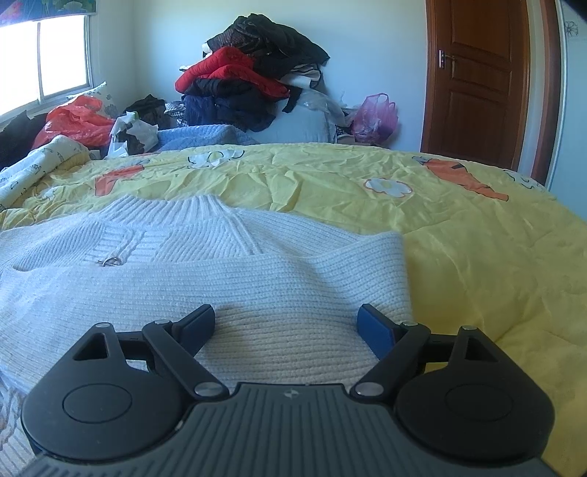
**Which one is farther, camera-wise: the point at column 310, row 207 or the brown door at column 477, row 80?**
the brown door at column 477, row 80

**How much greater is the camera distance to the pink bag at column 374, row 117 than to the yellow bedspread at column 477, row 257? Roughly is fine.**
54 inches

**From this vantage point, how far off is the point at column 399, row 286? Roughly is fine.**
6 inches

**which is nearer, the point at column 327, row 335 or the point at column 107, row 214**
the point at column 327, row 335

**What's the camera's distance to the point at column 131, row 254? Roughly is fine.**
9 inches

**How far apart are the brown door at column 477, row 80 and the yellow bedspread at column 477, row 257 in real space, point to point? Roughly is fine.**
81 inches

